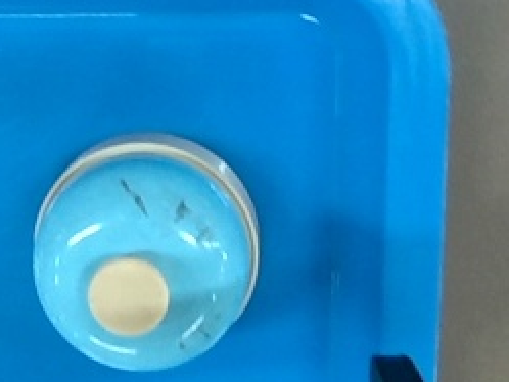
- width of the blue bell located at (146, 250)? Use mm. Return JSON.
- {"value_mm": 59}
